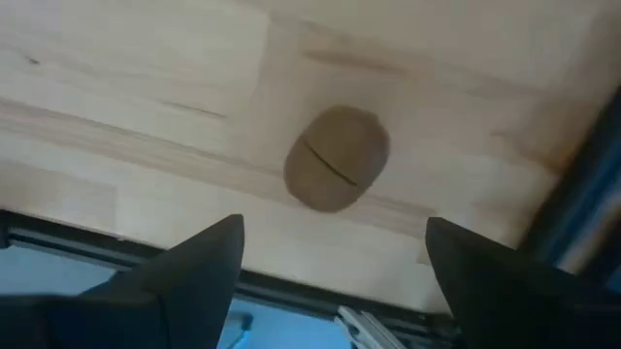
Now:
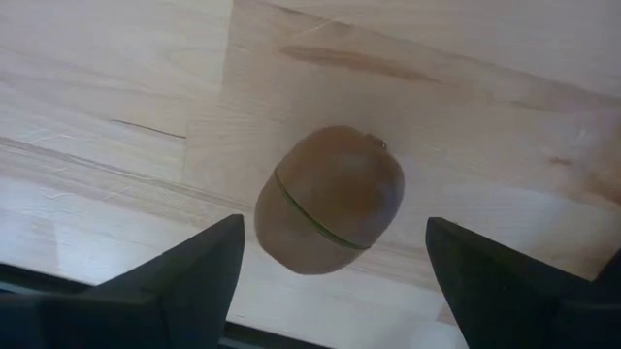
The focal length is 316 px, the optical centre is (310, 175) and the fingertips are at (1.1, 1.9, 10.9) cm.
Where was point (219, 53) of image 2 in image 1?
[258, 55]
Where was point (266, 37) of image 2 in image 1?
[294, 43]
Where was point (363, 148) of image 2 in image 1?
[363, 118]
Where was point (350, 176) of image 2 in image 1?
[356, 135]
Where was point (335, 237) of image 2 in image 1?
[345, 178]
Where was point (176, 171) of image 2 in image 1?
[216, 143]
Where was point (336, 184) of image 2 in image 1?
[347, 142]
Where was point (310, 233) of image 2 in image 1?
[329, 175]
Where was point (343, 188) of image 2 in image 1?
[352, 144]
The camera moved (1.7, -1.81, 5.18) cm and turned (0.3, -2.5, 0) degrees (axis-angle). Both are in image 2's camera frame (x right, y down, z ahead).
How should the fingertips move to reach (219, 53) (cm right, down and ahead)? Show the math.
In image 1: (258, 55)
Lens distortion: small
Without the rotation = (258, 55) rotated by (-0.3, 2.5, 0) degrees = (272, 58)
Parallax in x = 272 - 219 = 53 px
Pixels from centre = 272 - 310 = -38 px
Depth = (focal length * move right - pixels from centre * move ahead) / parallax = (316 * 1.7 - (-38) * 5.18) / 53 = (537.2 - (-196.84)) / 53 = 734.04 / 53 = 13.8 cm
Right of the camera = (x - centre x) * depth / focal length = (219 - 310) * 13.8 / 316 = -4.0 cm
Down from the camera = (y - centre y) * depth / focal length = (53 - 175) * 13.8 / 316 = -5.3 cm
Offset = (right, down, depth) - fingertips = (-4.0, -5.3, 13.8) - (1.1, 1.9, 10.9) = (-5.1, -7.2, 2.9) cm
Is that point where the fingertips would close? no
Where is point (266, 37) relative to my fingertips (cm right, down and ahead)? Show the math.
In image 1: (294, 43)
Lens distortion: small
Without the rotation = (294, 43) rotated by (-0.3, 2.5, 0) degrees = (308, 45)
Parallax in x = 308 - 266 = 42 px
Pixels from centre = 308 - 310 = -2 px
Depth = (focal length * move right - pixels from centre * move ahead) / parallax = (316 * 1.7 - (-2) * 5.18) / 42 = (537.2 - (-10.36)) / 42 = 547.56 / 42 = 13.0 cm
Right of the camera = (x - centre x) * depth / focal length = (266 - 310) * 13.0 / 316 = -1.8 cm
Down from the camera = (y - centre y) * depth / focal length = (37 - 175) * 13.0 / 316 = -5.7 cm
Offset = (right, down, depth) - fingertips = (-1.8, -5.7, 13.0) - (1.1, 1.9, 10.9) = (-2.9, -7.6, 2.1) cm
Is that point where the fingertips would close? no
